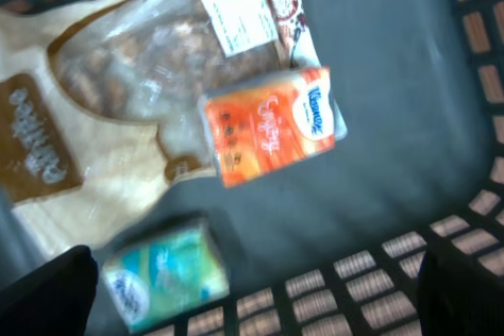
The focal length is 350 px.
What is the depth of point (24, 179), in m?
0.198
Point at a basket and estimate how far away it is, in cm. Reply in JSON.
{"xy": [444, 28], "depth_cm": 24.0}
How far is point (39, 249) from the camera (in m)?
0.245
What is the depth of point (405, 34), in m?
0.244
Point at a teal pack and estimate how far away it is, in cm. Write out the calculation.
Pixel: (166, 273)
Opposite edges: (112, 298), (215, 255)
Apparent size = √((215 − 112)² + (298 − 255)²) = 112 px
True size ≈ 7.5 cm
Depth = focal length × true size ÷ apparent size = 350 × 7.5 ÷ 112 = 23.4 cm
